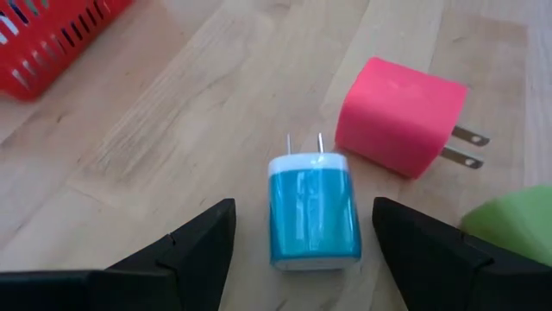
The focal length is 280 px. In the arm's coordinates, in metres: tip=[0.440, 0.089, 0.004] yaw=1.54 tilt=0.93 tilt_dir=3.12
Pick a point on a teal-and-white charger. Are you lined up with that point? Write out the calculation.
Teal-and-white charger: at (314, 212)
Spot straight below the gripper: (304, 207)
Gap right in the picture ≈ 0.001 m
Gap up in the picture ≈ -0.011 m
Picture right, in the arm's axes = (cos(yaw), sin(yaw)) = (cos(1.54), sin(1.54)) = (0.031, 1.000)
Picture up, in the arm's axes = (-sin(yaw), cos(yaw)) = (-1.000, 0.031)
Move = gap right × picture right + gap up × picture up = 0.001 × (0.031, 1.000) + (-0.011) × (-1.000, 0.031) = (0.011, 0.001) m
Target = tip + move = (0.440, 0.089) + (0.011, 0.001) = (0.451, 0.090) m
Length of the move = √(0.011² + 0.001²) = 0.011 m
Lined up (within 0.02 m)? 0.011 < 0.02, so yes
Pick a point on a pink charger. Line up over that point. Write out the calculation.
Pink charger: at (399, 116)
Spot straight below the gripper: (304, 207)
Gap right in the picture ≈ 0.034 m
Gap up in the picture ≈ 0.024 m
Picture right, in the arm's axes = (cos(yaw), sin(yaw)) = (cos(1.54), sin(1.54)) = (0.031, 1.000)
Picture up, in the arm's axes = (-sin(yaw), cos(yaw)) = (-1.000, 0.031)
Move = gap right × picture right + gap up × picture up = 0.034 × (0.031, 1.000) + 0.024 × (-1.000, 0.031) = (-0.023, 0.035) m
Target = tip + move = (0.440, 0.089) + (-0.023, 0.035) = (0.417, 0.124) m
Length of the move = √((-0.023)² + 0.035²) = 0.042 m
Lined up before moving (within 0.02 m)? 0.042 ≥ 0.02, so no
